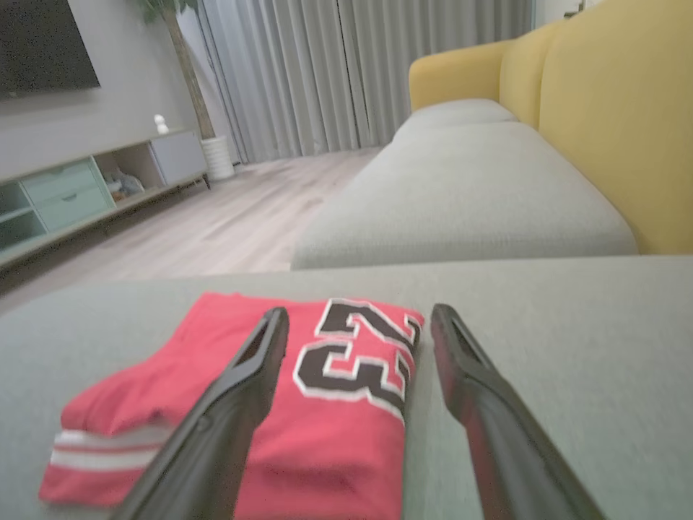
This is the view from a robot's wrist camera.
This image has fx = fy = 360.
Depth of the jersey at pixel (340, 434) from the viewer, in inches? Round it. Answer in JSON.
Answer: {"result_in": 6}
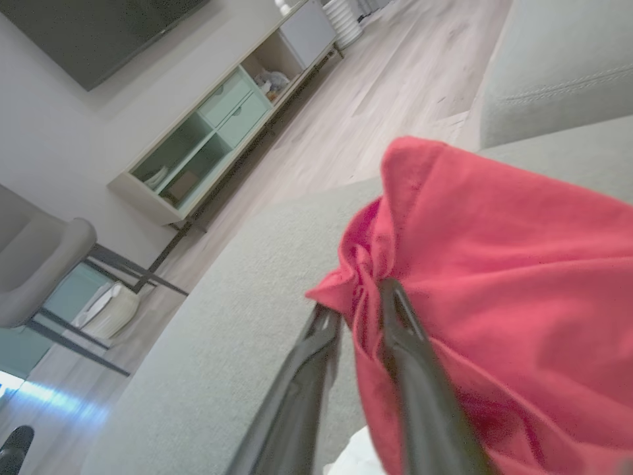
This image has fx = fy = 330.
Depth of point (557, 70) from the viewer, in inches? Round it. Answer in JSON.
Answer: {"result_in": 14}
